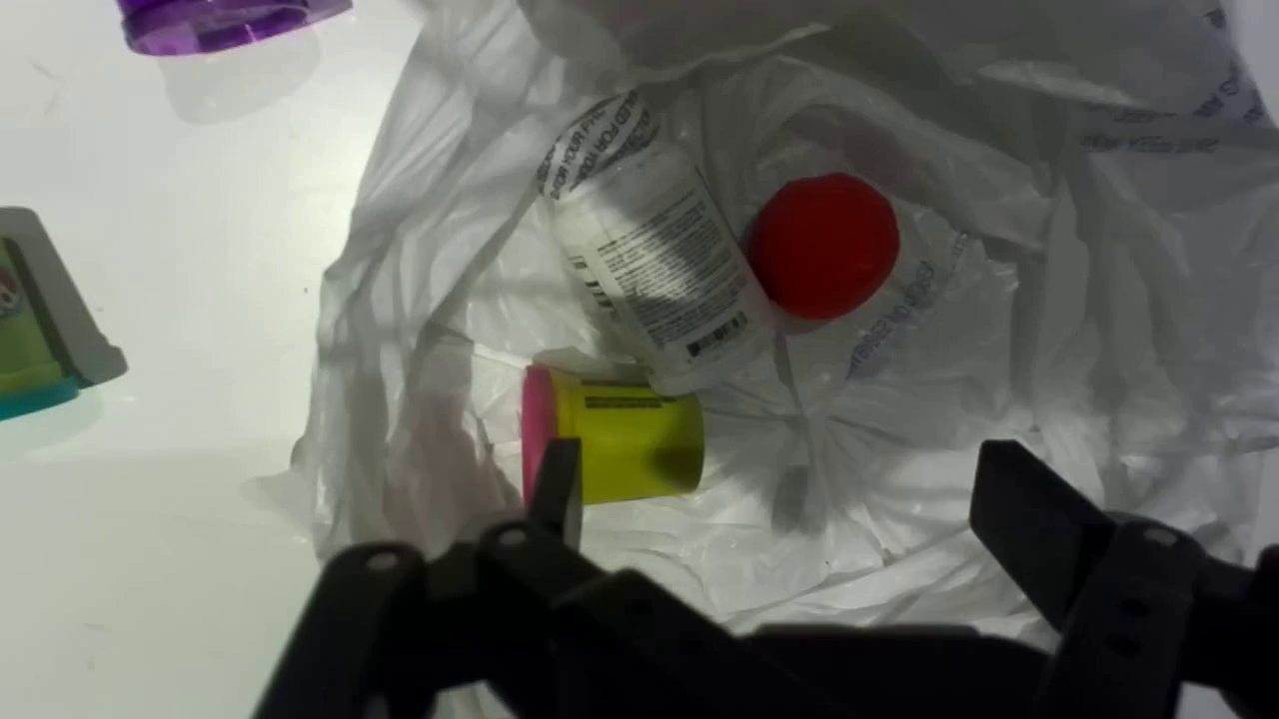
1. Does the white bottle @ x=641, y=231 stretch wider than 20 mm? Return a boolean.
True
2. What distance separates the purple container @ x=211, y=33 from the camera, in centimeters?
20.8 cm from the camera.
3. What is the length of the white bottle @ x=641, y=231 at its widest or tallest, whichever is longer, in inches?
I'd guess 3.1 in.
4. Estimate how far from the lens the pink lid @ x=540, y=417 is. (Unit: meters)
0.218 m.
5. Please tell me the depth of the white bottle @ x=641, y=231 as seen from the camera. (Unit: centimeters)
The white bottle @ x=641, y=231 sits about 18.9 cm away.
